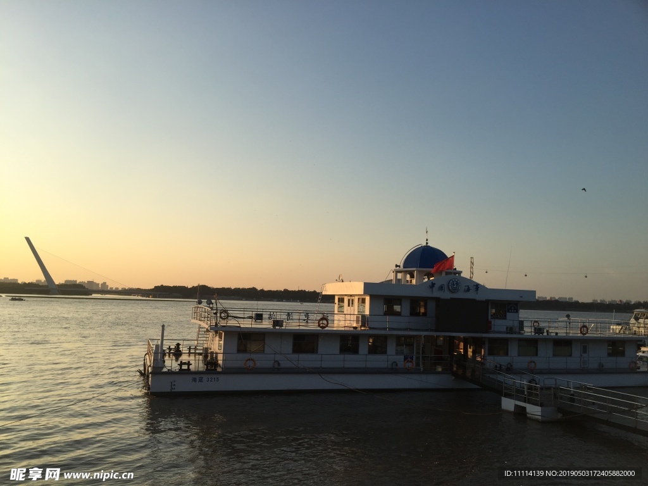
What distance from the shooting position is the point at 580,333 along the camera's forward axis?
104ft

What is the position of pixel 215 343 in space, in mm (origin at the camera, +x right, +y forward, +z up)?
(-6325, 28484, -5882)

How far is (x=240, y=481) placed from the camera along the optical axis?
50.2 ft

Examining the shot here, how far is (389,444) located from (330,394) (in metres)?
7.51

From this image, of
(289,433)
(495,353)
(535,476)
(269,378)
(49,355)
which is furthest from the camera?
(49,355)

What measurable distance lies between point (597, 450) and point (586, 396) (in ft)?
22.4

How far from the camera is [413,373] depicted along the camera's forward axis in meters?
27.9

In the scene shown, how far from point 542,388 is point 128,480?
18.9 metres

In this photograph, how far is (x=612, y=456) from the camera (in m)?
18.8

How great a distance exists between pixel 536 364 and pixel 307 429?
56.1 feet

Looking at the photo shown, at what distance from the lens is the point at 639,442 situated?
67.6 ft

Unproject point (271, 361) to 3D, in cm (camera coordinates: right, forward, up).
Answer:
(-286, 2647, -643)

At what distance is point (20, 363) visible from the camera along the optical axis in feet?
123

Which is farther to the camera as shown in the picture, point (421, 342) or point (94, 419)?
point (421, 342)

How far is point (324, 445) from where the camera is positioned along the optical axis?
1886 centimetres

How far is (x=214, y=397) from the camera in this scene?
81.6 ft

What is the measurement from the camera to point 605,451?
19312 mm

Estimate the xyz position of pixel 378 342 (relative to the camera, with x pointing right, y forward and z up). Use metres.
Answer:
(3.15, 28.44, -5.76)

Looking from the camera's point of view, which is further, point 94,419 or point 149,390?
point 149,390

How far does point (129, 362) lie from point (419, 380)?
24.6m

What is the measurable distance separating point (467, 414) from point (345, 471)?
9.94 metres

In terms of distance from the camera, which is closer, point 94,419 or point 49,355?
point 94,419

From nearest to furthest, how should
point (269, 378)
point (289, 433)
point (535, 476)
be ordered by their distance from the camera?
point (535, 476), point (289, 433), point (269, 378)
